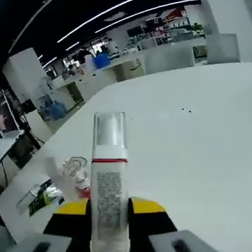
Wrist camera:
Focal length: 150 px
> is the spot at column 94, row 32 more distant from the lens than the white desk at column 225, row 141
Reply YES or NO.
YES
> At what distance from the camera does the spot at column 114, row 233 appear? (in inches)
3.4
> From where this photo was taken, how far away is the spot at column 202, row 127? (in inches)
15.0
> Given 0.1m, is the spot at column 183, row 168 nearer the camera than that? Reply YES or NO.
NO
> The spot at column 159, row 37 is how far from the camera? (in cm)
392.0
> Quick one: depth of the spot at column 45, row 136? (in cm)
208.3
